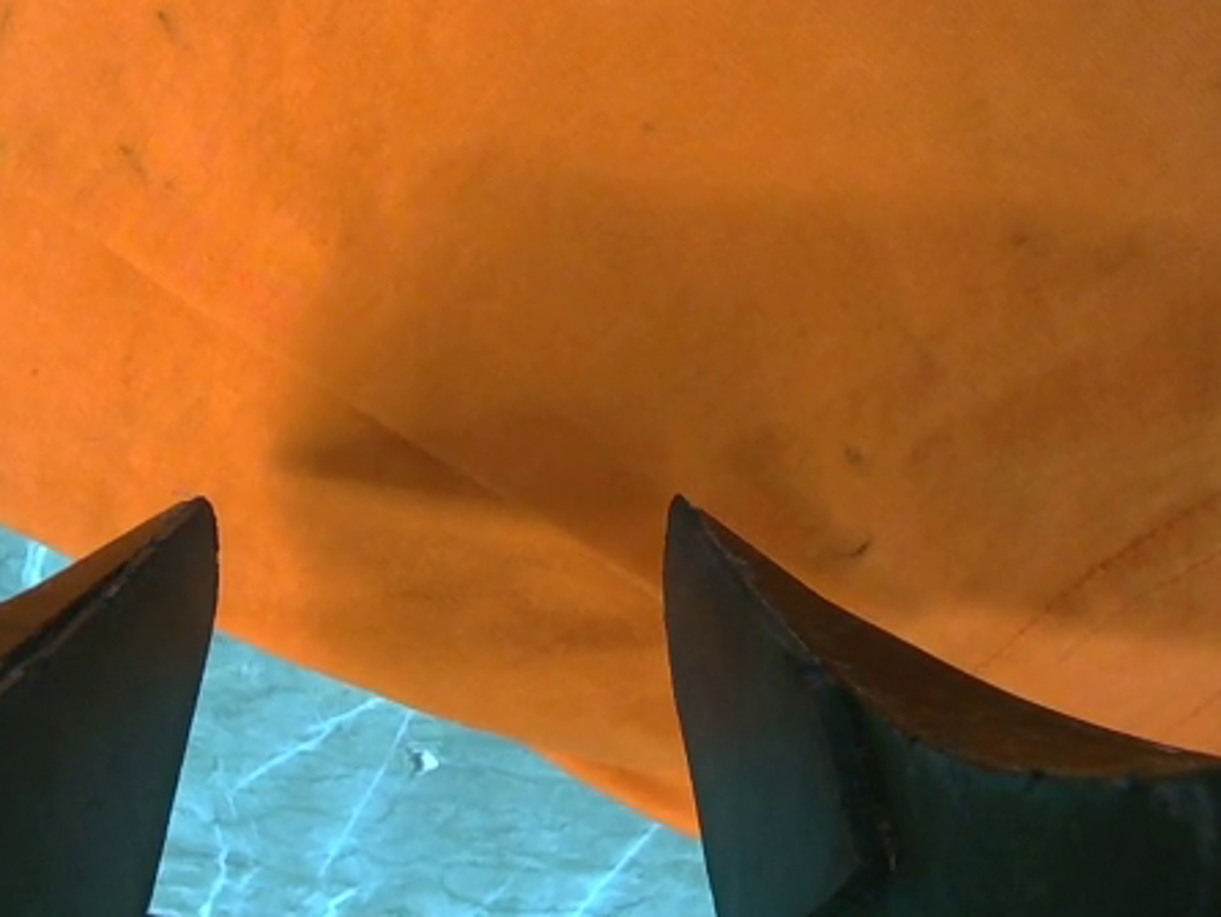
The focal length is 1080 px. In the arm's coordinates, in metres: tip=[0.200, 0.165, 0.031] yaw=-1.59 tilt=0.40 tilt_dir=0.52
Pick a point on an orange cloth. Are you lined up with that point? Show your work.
Orange cloth: at (431, 157)
Going straight down, the gripper lands at: (462, 461)
Gap right in the image ≈ -0.004 m
Gap up in the image ≈ 0.046 m
Image right, in the arm's axes = (cos(yaw), sin(yaw)) = (cos(-1.59), sin(-1.59)) = (-0.019, -1.000)
Image up, in the arm's axes = (-sin(yaw), cos(yaw)) = (1.000, -0.019)
Move = gap right × image right + gap up × image up = -0.004 × (-0.019, -1.000) + 0.046 × (1.000, -0.019) = (0.046, 0.003) m
New position = tip + move = (0.200, 0.165) + (0.046, 0.003) = (0.246, 0.168) m
Length of the move = √(0.046² + 0.003²) = 0.046 m
Lined up (within 0.02 m)? 0.046 ≥ 0.02, so no
